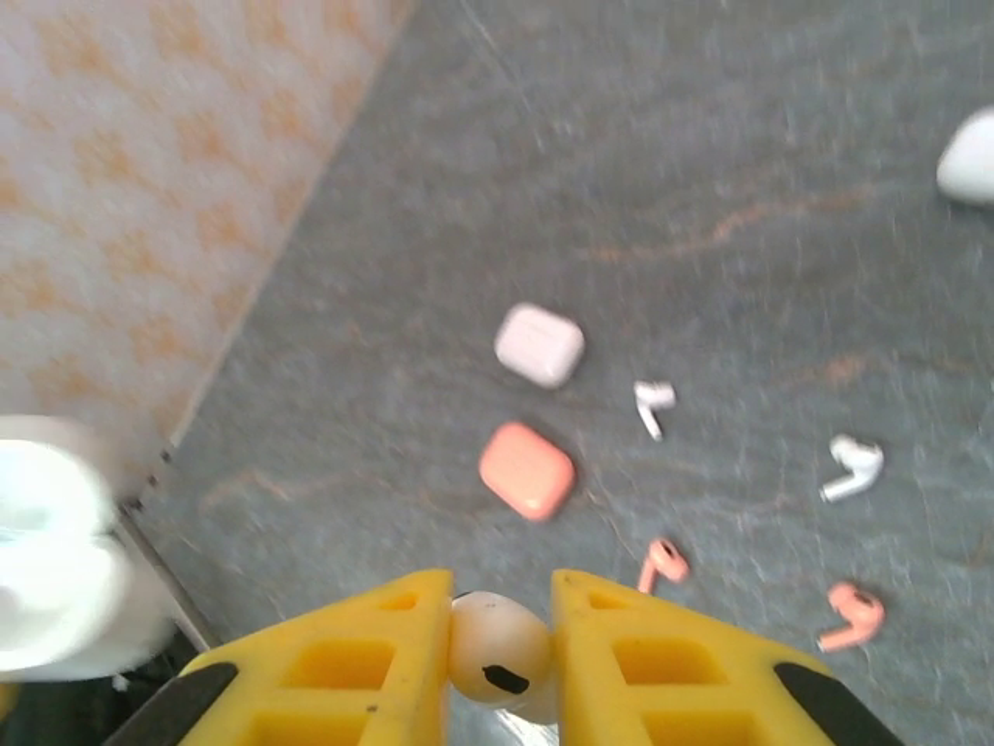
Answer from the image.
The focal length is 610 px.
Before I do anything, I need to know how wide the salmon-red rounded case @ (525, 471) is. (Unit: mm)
61 mm.

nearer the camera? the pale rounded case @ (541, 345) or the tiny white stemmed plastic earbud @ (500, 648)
The tiny white stemmed plastic earbud.

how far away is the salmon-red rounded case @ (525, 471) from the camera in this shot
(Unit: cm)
36.5 cm.

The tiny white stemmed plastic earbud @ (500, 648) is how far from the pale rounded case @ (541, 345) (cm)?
31.3 cm.

